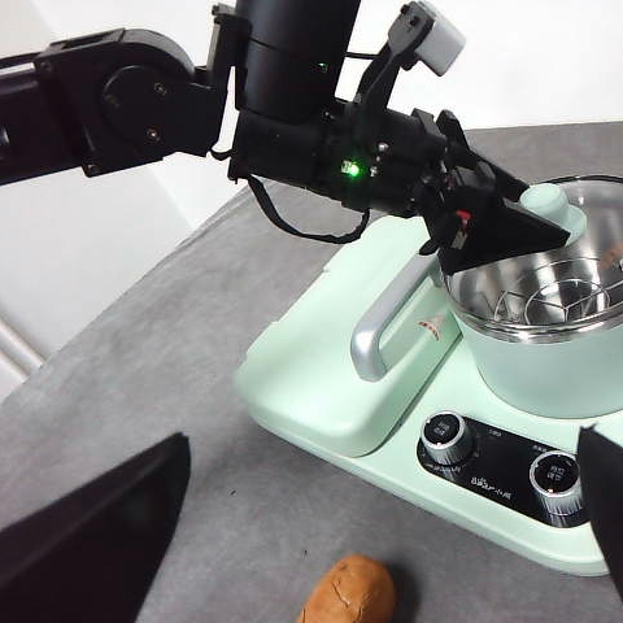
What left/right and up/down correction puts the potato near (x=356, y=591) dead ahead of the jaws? 0.018 m to the left; 0.236 m down
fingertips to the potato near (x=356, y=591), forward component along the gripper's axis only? 0.185 m
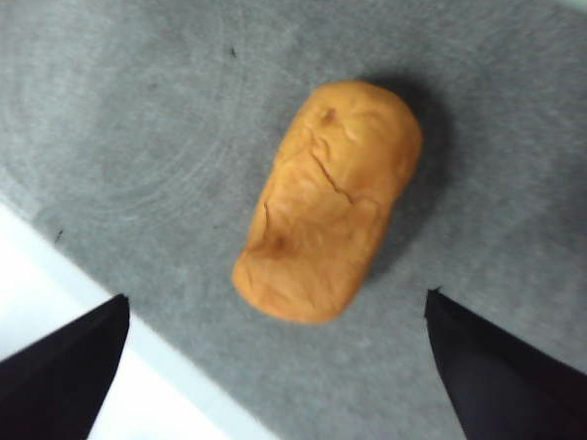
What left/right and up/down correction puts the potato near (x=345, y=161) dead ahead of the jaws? 0.021 m to the right; 0.032 m up
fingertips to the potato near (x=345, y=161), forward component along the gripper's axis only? 0.035 m
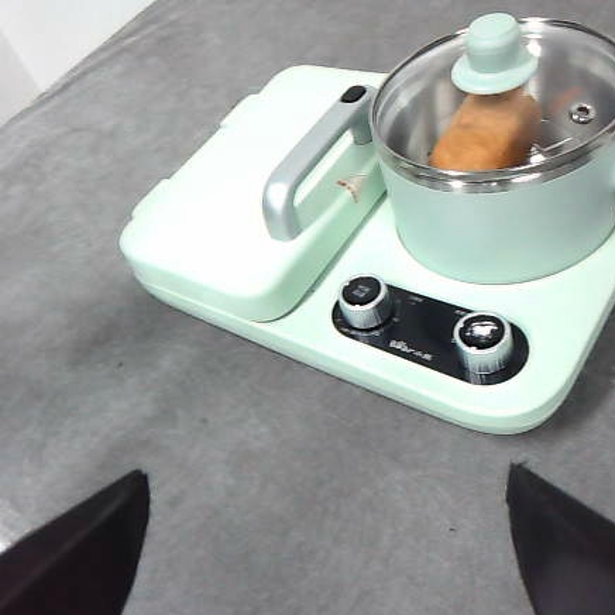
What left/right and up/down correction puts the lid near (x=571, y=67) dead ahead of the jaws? 0.154 m to the right; 0.085 m up
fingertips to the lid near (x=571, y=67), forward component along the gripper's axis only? 0.332 m
